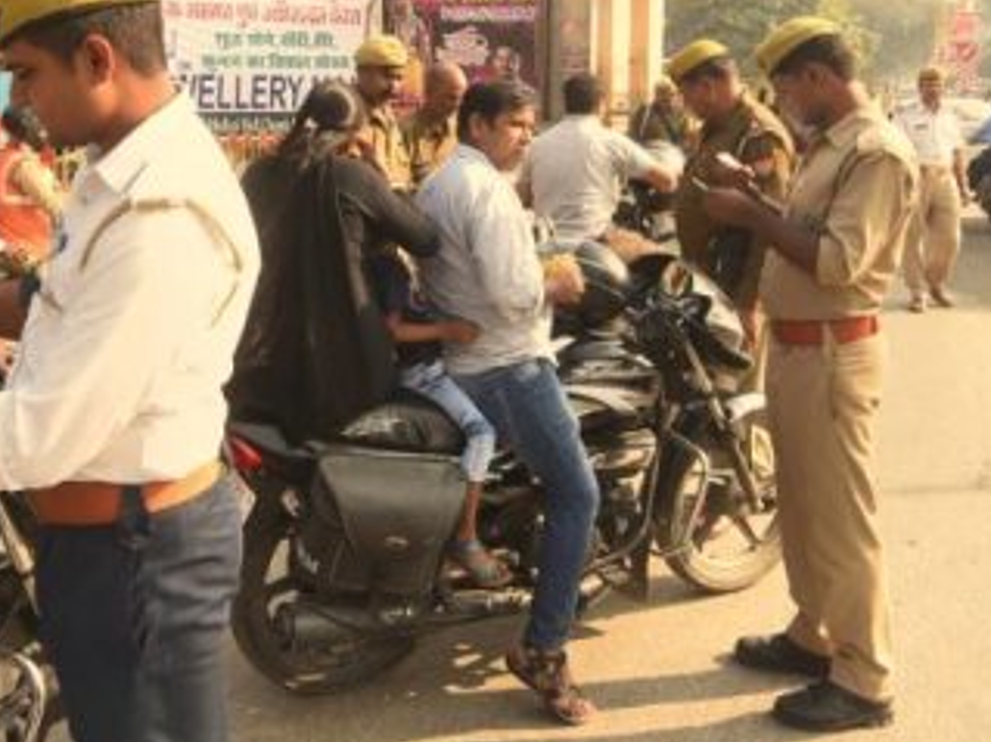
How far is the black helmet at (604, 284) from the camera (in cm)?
440.6
